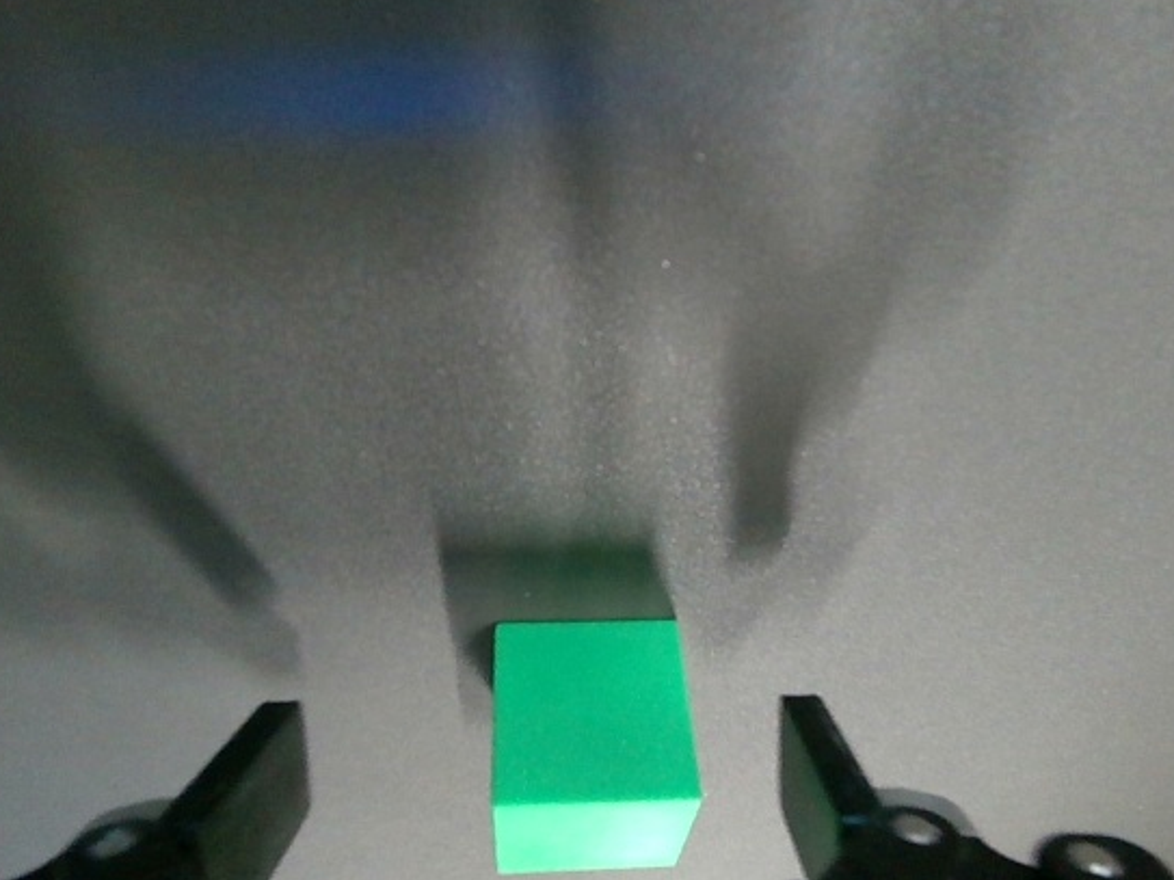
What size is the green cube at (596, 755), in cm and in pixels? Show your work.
Real size ≈ 4.4 cm
Endpoints: (593, 621), (599, 867)
Size in pixels = sqrt((599 - 593)^2 + (867 - 621)^2) = 246 px
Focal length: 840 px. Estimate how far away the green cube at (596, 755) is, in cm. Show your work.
Distance from the camera = focal length * real size / size in pixels = 840 * 4.4 / 246 = 15.0 cm
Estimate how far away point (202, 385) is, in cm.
11.1
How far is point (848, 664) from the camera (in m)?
0.177
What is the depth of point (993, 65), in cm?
8.7
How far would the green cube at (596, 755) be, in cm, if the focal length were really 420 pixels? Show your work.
Distance from the camera = focal length * real size / size in pixels = 420 * 4.4 / 246 = 7.5 cm
